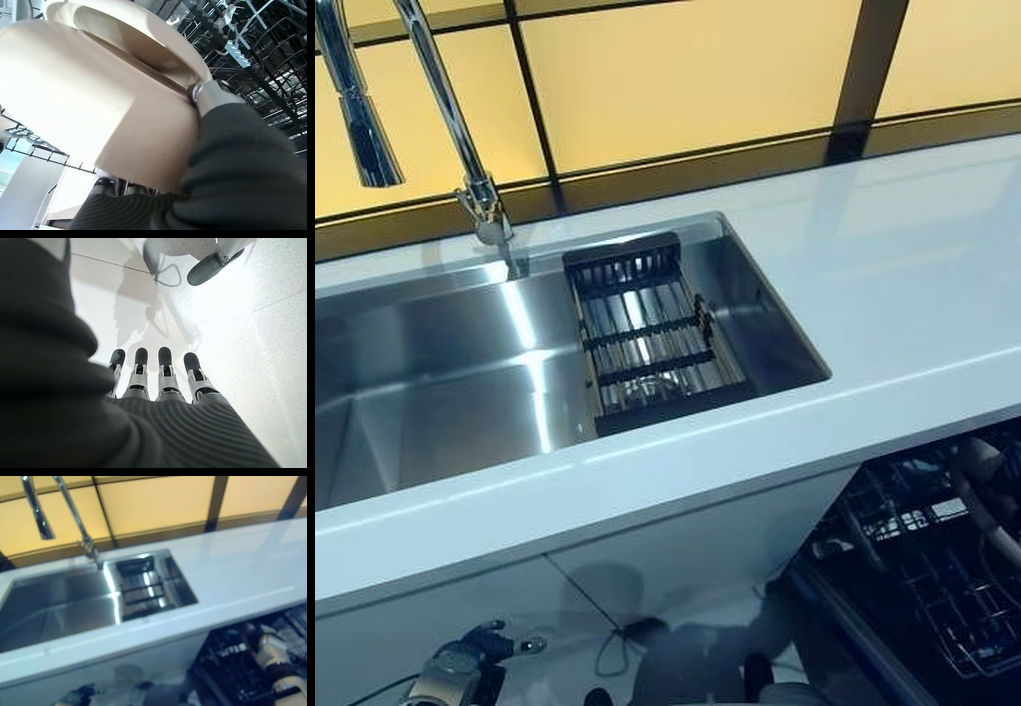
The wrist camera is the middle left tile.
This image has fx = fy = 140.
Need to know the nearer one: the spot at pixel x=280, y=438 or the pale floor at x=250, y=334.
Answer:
pale floor at x=250, y=334
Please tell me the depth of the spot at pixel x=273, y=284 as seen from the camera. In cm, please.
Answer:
44.8
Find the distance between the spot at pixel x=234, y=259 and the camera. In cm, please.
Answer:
44.4
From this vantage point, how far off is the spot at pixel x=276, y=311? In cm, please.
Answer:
47.4
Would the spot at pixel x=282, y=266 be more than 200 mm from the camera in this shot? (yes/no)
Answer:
Yes
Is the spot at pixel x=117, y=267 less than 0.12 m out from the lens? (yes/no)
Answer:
No
